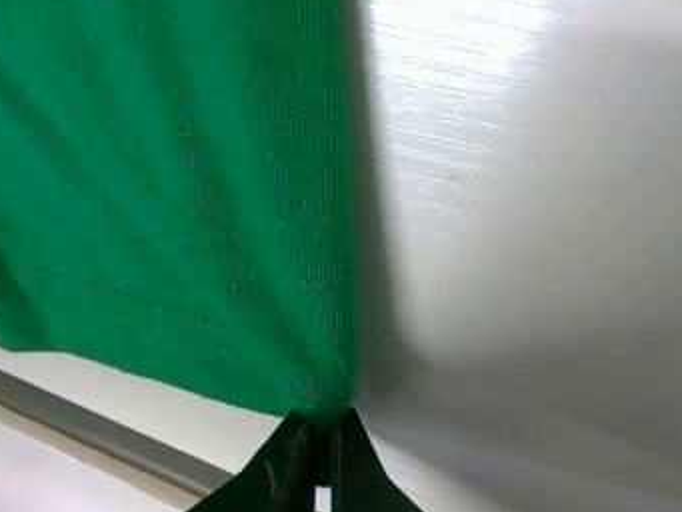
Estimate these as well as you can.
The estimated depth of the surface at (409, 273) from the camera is 5 inches.
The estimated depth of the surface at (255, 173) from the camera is 5 inches.
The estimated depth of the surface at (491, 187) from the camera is 4 inches.
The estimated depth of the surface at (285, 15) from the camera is 4 inches.
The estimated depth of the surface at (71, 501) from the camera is 10 inches.
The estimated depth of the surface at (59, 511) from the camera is 10 inches.
